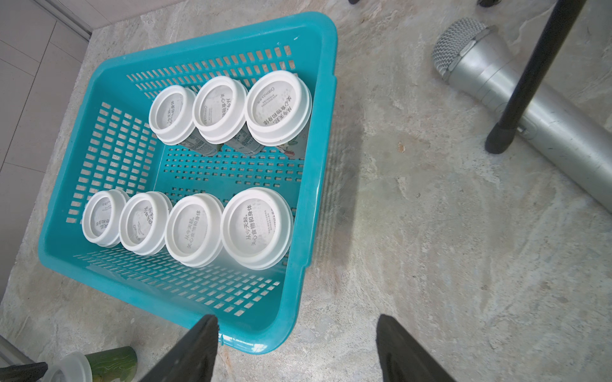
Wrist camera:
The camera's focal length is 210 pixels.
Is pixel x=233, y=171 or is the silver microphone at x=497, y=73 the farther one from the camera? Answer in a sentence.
Pixel x=233, y=171, it's more distant.
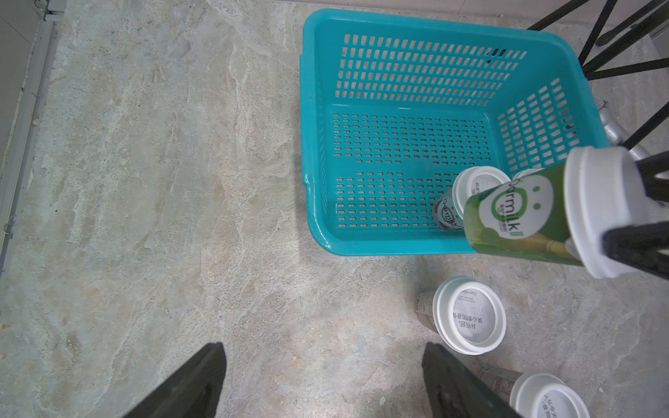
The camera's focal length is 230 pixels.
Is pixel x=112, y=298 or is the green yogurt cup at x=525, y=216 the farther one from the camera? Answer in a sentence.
Pixel x=112, y=298, it's more distant.
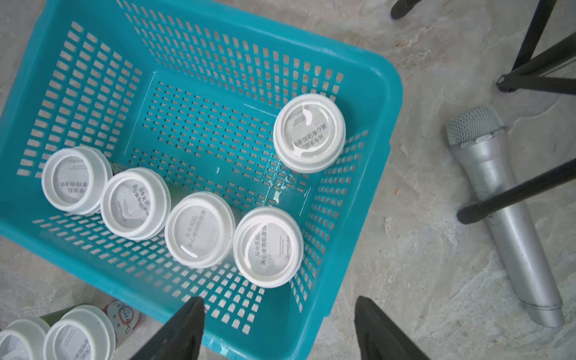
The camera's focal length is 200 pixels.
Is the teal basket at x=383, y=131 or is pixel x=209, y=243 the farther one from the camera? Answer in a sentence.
Pixel x=209, y=243, it's more distant.
